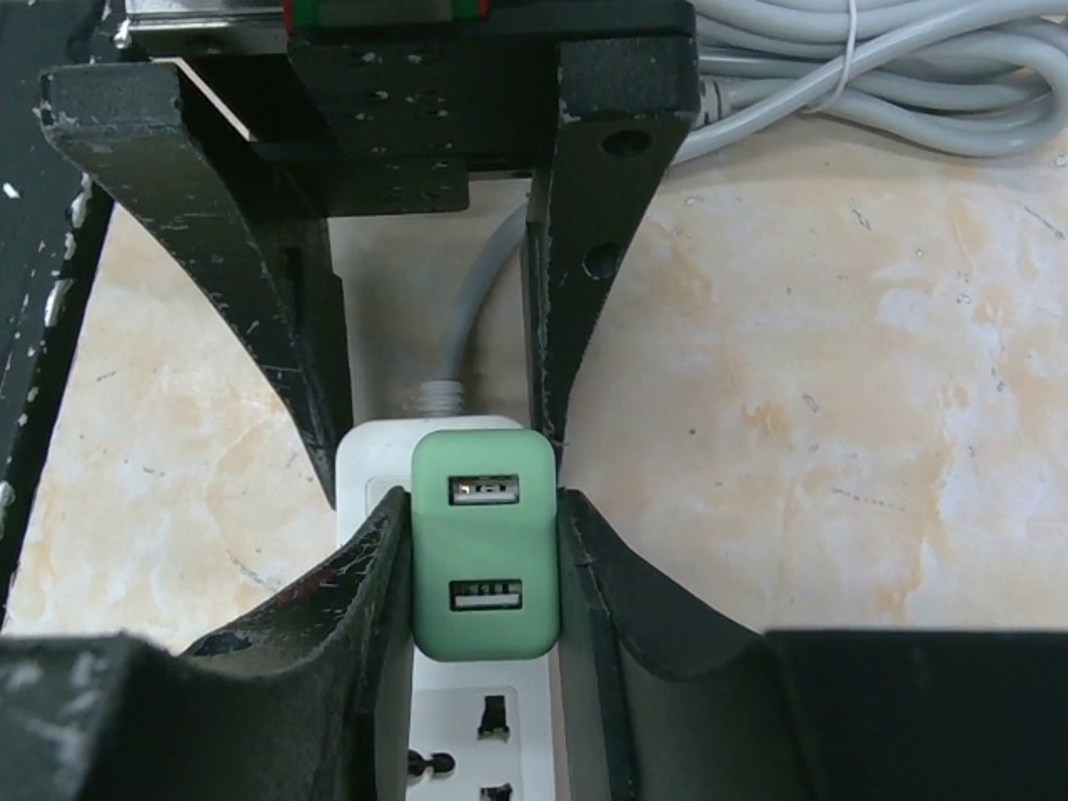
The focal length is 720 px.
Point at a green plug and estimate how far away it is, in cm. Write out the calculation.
Location: (483, 471)
Edges: (483, 431), (486, 660)
Size in the image = sqrt((486 - 483)^2 + (660 - 431)^2) = 229 px
Real size: about 3.9 cm
Depth = focal length * real size / size in the image = 720 * 3.9 / 229 = 12.3 cm
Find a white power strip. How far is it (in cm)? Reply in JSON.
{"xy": [498, 760], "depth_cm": 16.6}
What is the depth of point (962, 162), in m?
0.226
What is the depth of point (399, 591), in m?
0.099
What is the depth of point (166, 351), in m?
0.216
